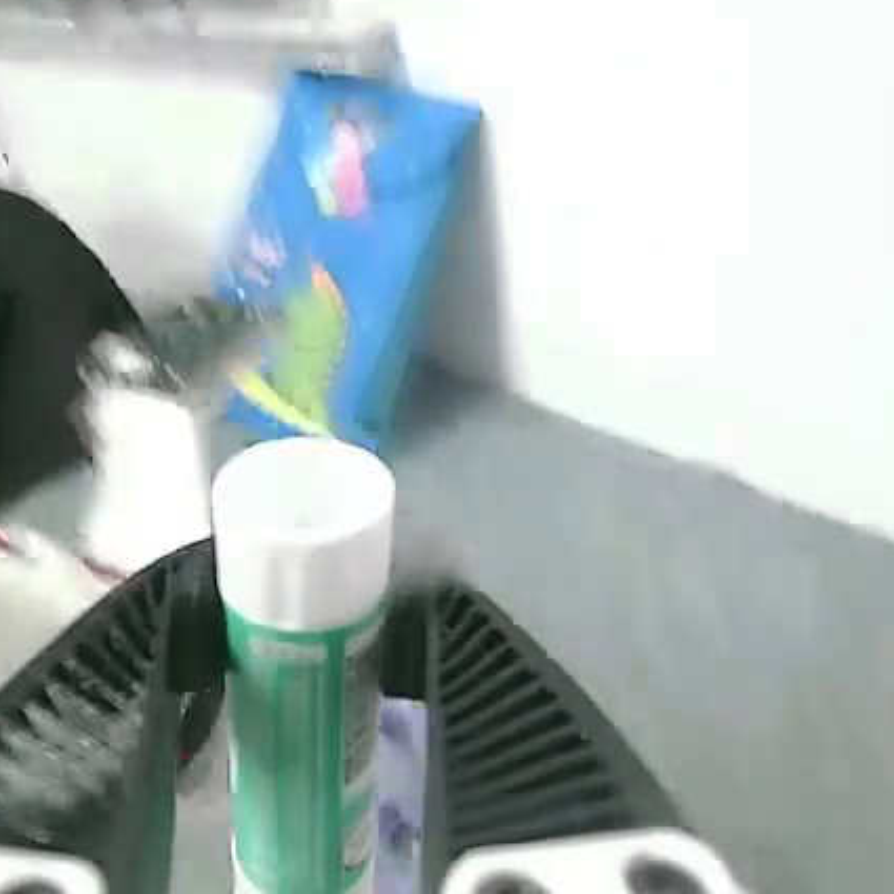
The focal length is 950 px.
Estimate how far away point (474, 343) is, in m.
0.747
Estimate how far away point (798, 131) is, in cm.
48.5
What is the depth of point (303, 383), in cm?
69.4
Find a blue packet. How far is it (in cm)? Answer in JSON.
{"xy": [343, 253], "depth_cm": 68.5}
